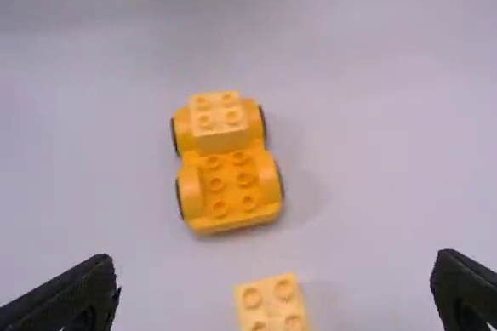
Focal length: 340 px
Estimate how far the orange car near column 231, row 187 sits to the left or right of the gripper tips. Give it in inches. A rough figure will do.
=> Left by 1in
Forward distance along the approach axis, fingertips to the orange car near column 231, row 187 (inches)? A rough figure will do.
=> 4in
my fingertips and the pale studded block near column 219, row 142: how far apart (inches)? A rough figure will do.
=> 5in
